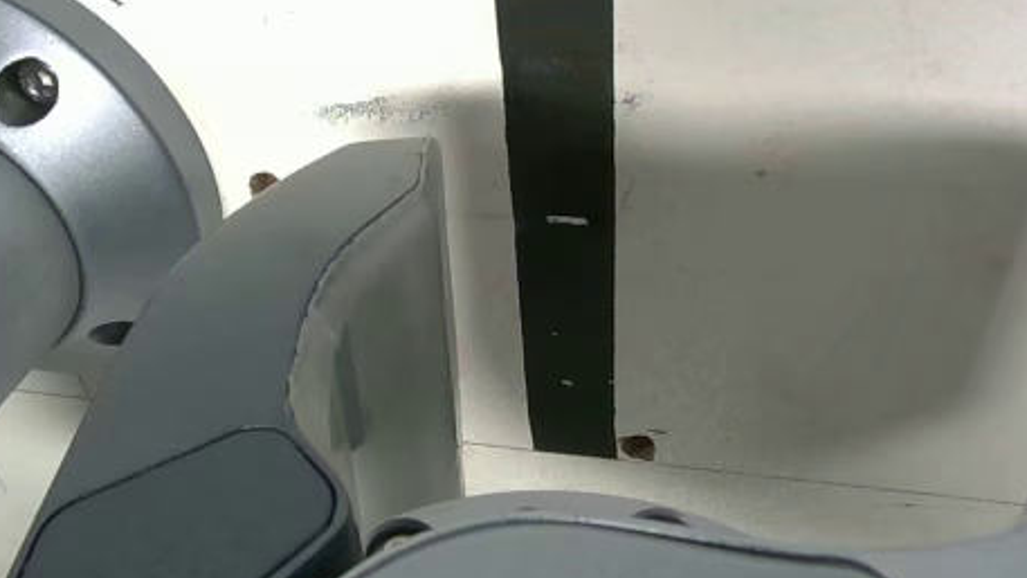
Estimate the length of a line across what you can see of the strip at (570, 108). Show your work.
Actual size ~ 1.9 cm
Opposite edges: (505, 110), (612, 108)
Apparent size = sqrt((612 - 505)**2 + (110 - 108)**2) = 107 px
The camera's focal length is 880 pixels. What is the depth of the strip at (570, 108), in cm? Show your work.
Depth = focal length * actual size / apparent size = 880 * 1.9 / 107 = 15.6 cm
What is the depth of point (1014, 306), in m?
0.16
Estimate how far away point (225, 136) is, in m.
0.18
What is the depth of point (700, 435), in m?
0.20
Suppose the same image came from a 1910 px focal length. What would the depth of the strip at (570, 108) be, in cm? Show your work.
Depth = focal length * actual size / apparent size = 1910 * 1.9 / 107 = 33.9 cm
